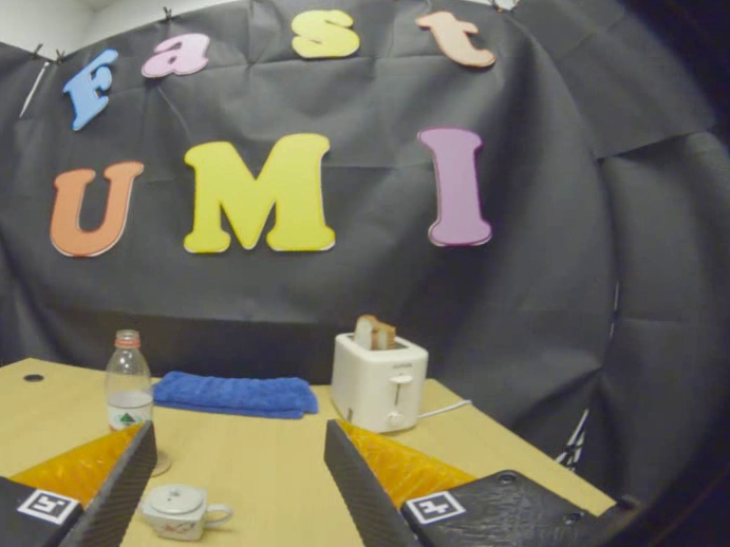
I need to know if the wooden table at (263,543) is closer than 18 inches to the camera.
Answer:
yes
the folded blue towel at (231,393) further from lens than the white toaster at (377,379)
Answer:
yes
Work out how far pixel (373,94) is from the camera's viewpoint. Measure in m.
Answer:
0.796 metres
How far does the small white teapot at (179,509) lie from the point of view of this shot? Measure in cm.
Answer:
21.6 centimetres
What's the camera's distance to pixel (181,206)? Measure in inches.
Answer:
30.2 inches
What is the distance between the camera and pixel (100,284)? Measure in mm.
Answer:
698 millimetres
